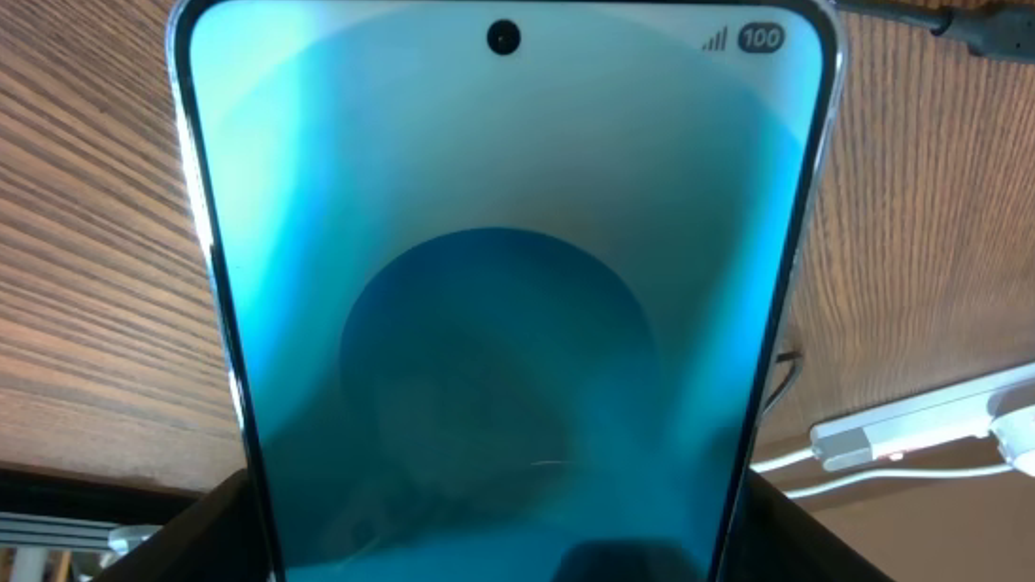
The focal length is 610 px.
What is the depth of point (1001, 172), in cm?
19.9
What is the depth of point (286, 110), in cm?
6.7
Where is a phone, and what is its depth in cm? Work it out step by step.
Pixel: (503, 157)
Edge pixels: (216, 299), (784, 299)
Span in pixels = 784 - 216 = 568 px
True span ~ 7.0 cm
Distance = focal length * true span / span in pixels = 610 * 7.0 / 568 = 7.5 cm
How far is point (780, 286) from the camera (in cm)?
7.4
